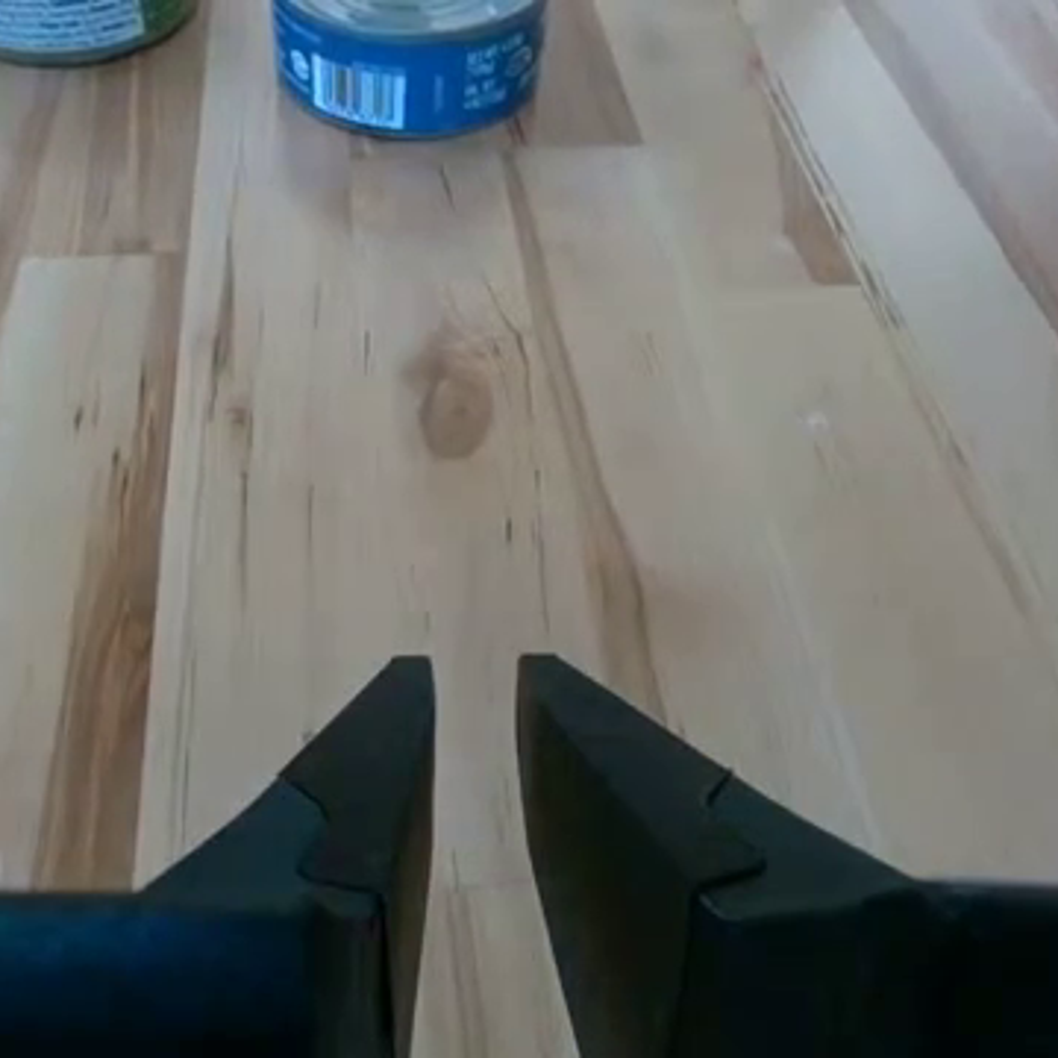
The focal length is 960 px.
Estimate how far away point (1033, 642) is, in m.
0.189
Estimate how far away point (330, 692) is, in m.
0.181
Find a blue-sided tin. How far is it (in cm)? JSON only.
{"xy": [407, 69], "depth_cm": 26.3}
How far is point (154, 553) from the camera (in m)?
0.198
